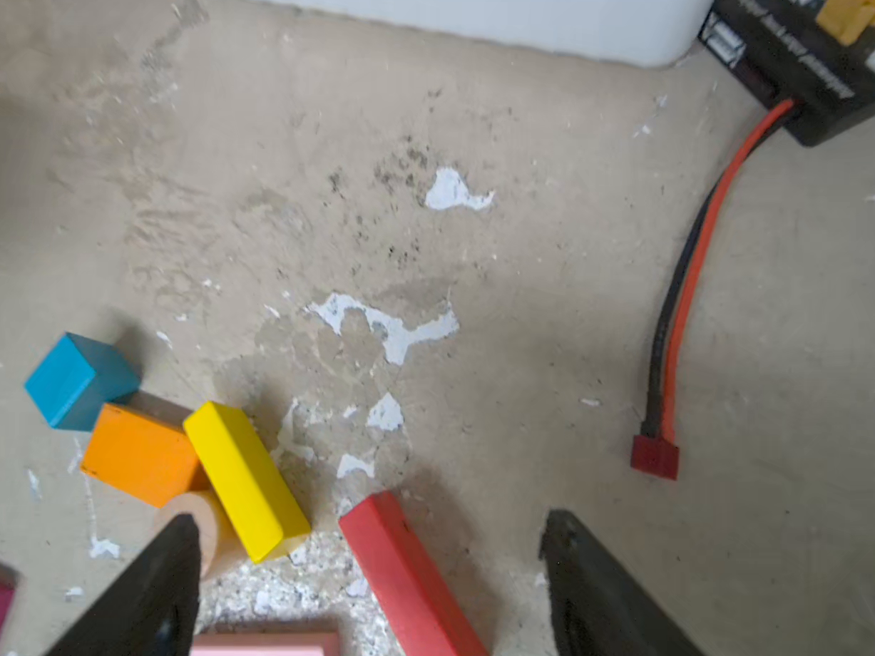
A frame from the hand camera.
Exercise: find the lateral displacement from the fingertips to the red bar at column 408, row 582.
Just about 1.4 cm to the right.

Measured only along the gripper's pointing direction, how far away from the fingertips is the red bar at column 408, row 582?
Estimated 3.3 cm.

